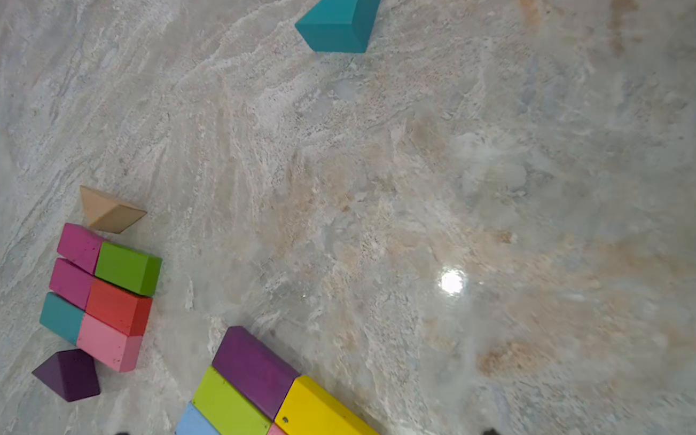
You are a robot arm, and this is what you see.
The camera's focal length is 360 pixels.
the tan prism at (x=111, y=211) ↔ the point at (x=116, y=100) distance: 12.5 cm
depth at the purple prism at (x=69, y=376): 26.9 cm
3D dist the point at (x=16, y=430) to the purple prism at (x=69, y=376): 13.3 cm
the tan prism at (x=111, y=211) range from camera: 28.0 cm
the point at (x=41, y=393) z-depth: 31.0 cm
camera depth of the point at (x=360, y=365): 21.9 cm
